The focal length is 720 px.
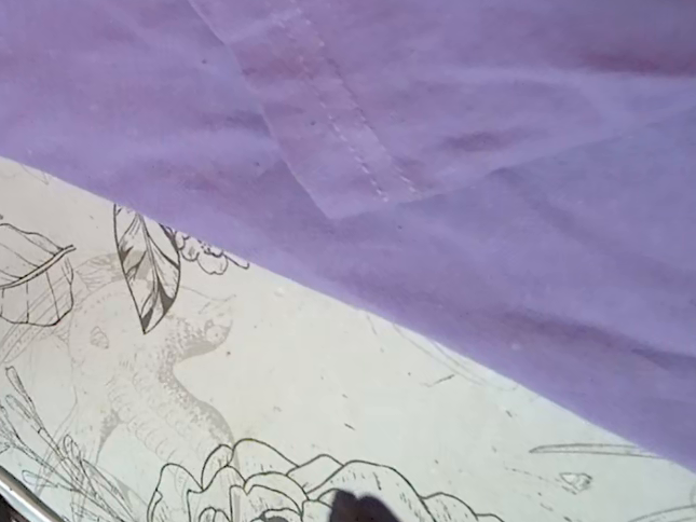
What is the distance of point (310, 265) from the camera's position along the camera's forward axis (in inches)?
8.53

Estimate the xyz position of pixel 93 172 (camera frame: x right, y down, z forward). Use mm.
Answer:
(-79, -25, 216)

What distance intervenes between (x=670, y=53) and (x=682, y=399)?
8.6 centimetres

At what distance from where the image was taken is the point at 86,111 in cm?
20.6

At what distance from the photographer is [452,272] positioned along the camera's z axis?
20.8cm

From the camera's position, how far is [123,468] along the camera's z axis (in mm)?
278

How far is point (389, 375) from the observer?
230 mm

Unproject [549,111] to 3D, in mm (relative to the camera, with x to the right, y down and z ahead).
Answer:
(42, -32, 177)

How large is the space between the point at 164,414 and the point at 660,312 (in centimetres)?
15.1

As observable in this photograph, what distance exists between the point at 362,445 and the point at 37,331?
0.384ft

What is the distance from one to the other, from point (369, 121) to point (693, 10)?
6.7 centimetres

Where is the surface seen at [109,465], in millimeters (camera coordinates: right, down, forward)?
(-91, 73, 280)

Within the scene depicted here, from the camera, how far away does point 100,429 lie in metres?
0.27

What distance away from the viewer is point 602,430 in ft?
0.74

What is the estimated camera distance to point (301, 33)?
17.9 cm

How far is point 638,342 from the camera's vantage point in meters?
0.21

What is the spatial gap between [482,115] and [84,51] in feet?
0.35

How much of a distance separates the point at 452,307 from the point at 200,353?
0.267 ft
